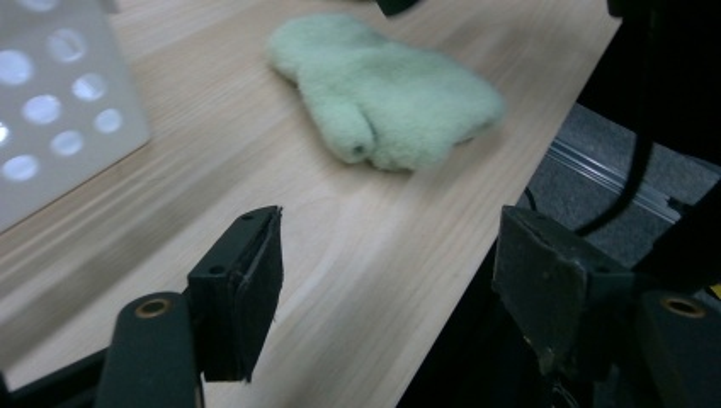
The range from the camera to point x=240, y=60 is 19 centimeters.
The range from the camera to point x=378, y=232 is 15 centimeters.
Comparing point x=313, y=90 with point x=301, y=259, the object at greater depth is point x=313, y=90.
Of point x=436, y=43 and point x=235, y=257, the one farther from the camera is point x=436, y=43.
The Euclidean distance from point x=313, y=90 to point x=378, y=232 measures 7 centimeters.
